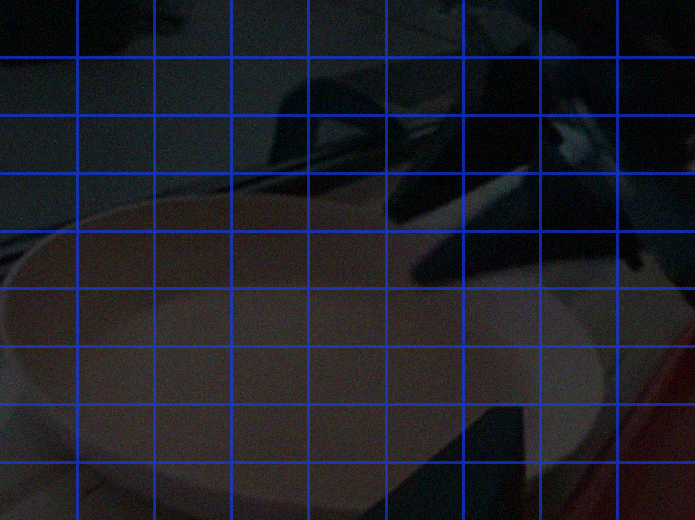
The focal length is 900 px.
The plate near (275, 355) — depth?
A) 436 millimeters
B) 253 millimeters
A)
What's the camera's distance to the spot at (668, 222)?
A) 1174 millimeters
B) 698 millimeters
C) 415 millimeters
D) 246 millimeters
D)
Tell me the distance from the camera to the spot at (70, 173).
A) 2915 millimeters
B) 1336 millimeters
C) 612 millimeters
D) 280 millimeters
A)
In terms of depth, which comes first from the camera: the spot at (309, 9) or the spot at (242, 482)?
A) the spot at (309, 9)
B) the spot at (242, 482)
B)
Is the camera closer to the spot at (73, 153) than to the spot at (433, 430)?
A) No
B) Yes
A)
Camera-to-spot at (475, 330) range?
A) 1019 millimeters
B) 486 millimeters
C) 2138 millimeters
B)
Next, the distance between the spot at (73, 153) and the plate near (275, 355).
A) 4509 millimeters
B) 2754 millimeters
B)
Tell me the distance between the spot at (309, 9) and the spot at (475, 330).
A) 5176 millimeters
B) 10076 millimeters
A)
